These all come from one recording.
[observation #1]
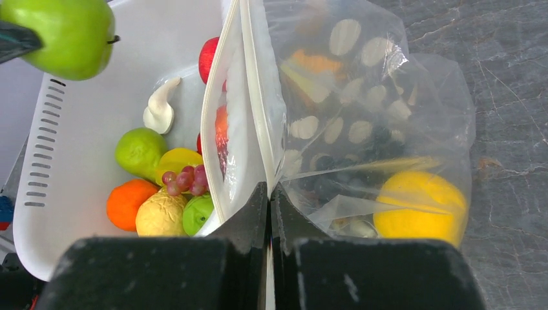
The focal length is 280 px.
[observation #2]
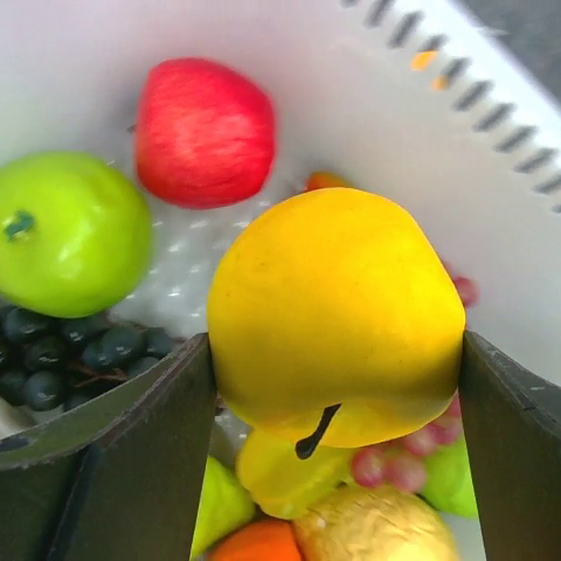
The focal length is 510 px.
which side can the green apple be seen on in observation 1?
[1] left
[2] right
1
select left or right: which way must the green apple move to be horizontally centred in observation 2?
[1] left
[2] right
2
